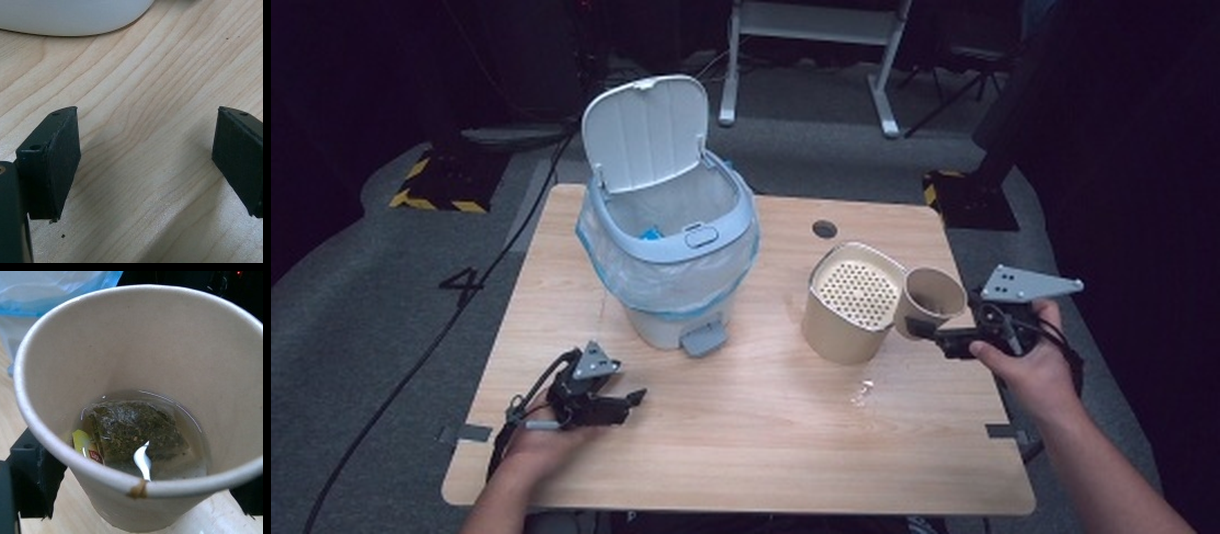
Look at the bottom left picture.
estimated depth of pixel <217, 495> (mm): 286
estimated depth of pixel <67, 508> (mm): 259
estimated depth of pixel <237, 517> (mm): 270
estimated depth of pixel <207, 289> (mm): 1694
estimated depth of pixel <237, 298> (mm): 1985
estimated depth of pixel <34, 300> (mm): 274
